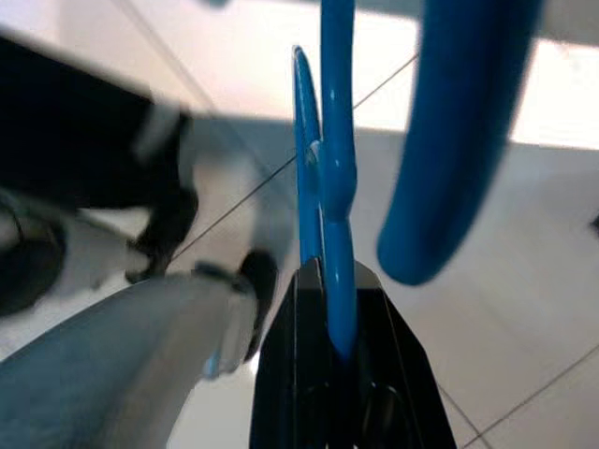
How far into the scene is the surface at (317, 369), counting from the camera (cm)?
roughly 6.4 cm
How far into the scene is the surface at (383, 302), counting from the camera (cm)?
roughly 7.6 cm
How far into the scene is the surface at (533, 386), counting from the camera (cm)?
roughly 63.2 cm
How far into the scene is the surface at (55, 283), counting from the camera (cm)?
roughly 37.1 cm
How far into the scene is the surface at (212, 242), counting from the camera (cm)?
roughly 68.4 cm
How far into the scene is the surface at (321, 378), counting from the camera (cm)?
roughly 6.3 cm
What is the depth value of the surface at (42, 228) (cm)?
roughly 35.0 cm
